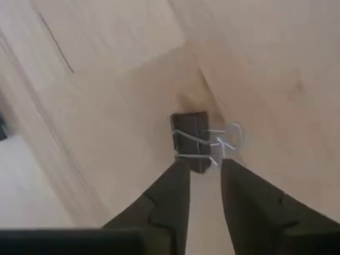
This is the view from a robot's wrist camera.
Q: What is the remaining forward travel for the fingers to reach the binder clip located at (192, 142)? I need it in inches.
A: 1.7
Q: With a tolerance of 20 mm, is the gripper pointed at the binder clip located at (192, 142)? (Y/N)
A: Y
